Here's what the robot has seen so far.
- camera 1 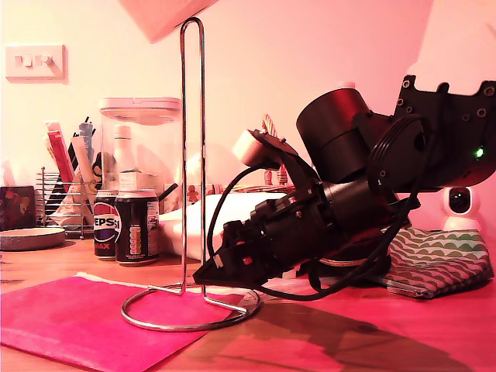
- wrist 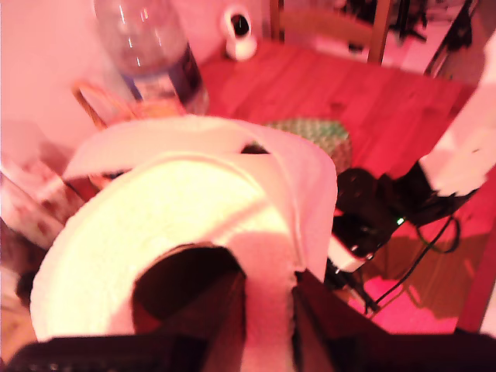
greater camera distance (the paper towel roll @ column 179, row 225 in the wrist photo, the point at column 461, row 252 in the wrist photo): The point at column 461, row 252 in the wrist photo.
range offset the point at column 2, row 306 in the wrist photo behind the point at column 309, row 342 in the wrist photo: 55.2 cm.
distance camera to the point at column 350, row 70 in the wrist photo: 81.7 cm.
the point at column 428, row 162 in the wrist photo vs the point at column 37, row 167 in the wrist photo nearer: The point at column 428, row 162 in the wrist photo.
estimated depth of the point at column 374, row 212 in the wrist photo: 42.3 cm.
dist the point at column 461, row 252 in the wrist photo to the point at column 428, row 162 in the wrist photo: 21.4 cm.
